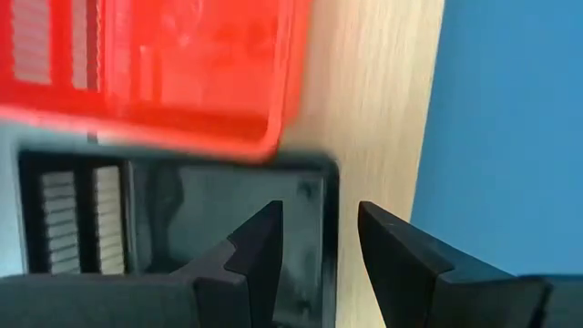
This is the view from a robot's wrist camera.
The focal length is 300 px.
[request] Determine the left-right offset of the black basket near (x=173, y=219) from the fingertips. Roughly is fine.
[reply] About 0.08 meters to the left.
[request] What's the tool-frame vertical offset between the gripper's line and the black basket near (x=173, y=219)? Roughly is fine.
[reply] You need 0.03 meters down.
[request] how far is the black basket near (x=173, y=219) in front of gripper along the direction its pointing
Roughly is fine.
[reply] 0.06 meters along the approach axis.
